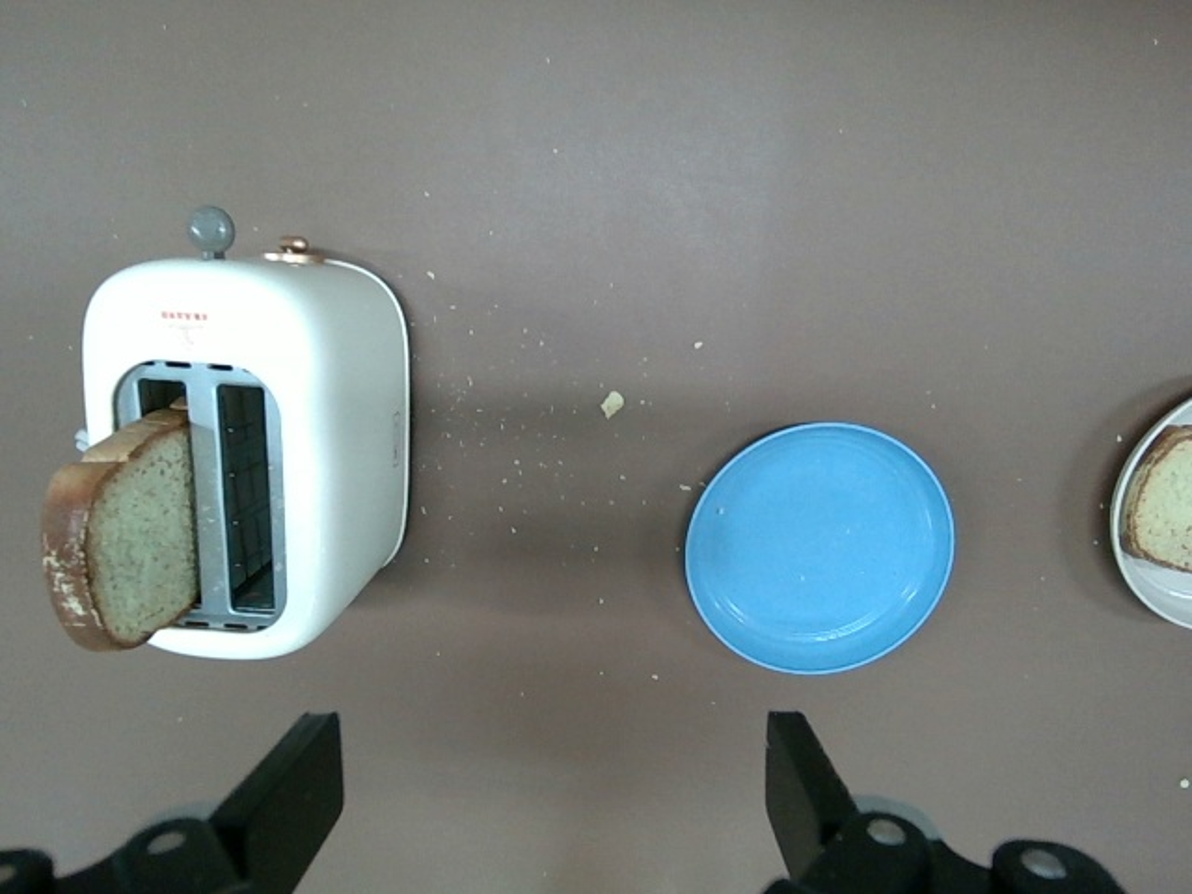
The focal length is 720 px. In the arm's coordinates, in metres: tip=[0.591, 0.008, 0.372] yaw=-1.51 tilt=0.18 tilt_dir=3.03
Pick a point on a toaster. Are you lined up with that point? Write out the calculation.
Toaster: pixel (336, 431)
Where the gripper would land: (603, 405)
Offset right in the picture ≈ -0.140 m
Offset up in the picture ≈ 0.017 m, ignoring height (the point only appears below the landing spot because of the viewpoint)
Picture right, in the arm's axes = (cos(yaw), sin(yaw)) = (cos(-1.51), sin(-1.51)) = (0.061, -0.998)
Picture up, in the arm's axes = (-sin(yaw), cos(yaw)) = (0.998, 0.061)
Move = offset right × picture right + offset up × picture up = -0.140 × (0.061, -0.998) + 0.017 × (0.998, 0.061) = (0.008, 0.141) m
Target = tip + move = (0.591, 0.008) + (0.008, 0.141) = (0.599, 0.149) m
Distance to move = √(0.008² + 0.141²) = 0.141 m
Lined up (within 0.02 m)? 0.141 ≥ 0.02, so no
